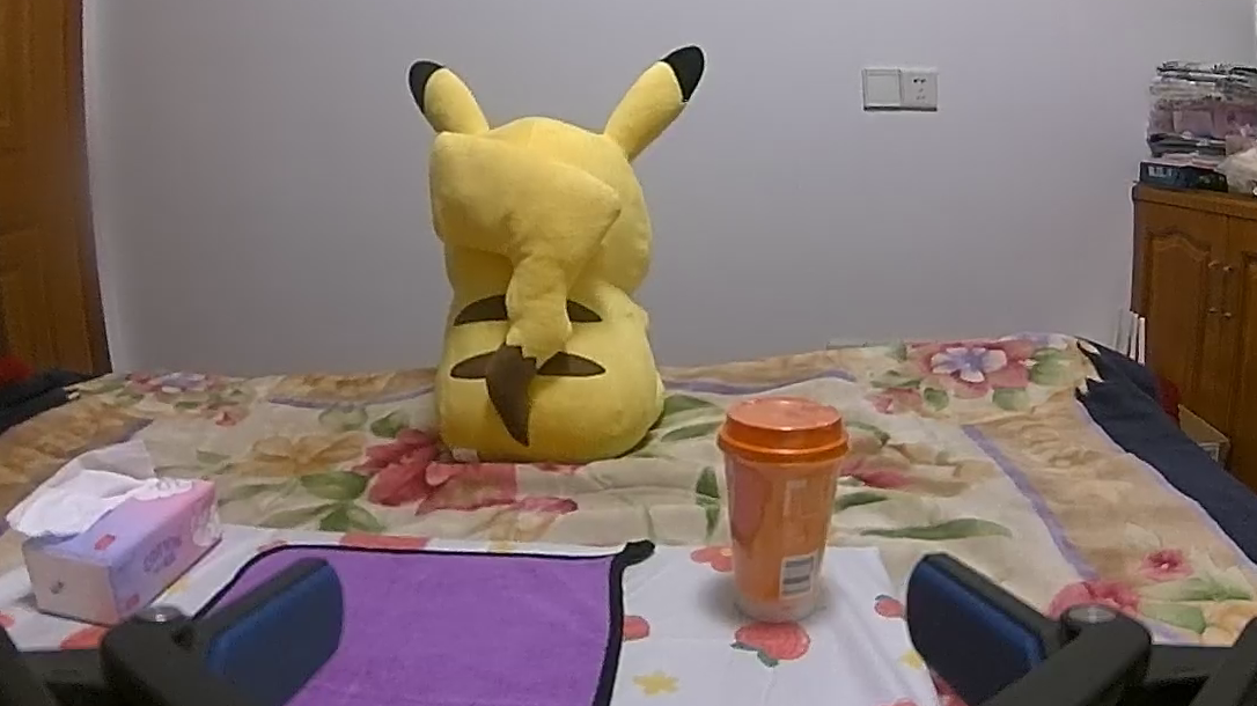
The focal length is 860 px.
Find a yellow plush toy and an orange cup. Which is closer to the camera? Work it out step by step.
Yellow plush toy: at (538, 206), depth: about 79.4 cm
Orange cup: at (783, 446), depth: about 49.5 cm
Depths: 49.5 < 79.4
Answer: orange cup
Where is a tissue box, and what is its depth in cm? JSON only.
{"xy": [101, 576], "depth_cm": 48.7}
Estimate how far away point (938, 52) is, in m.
1.68
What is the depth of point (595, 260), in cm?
87.6
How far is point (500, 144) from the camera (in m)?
0.82
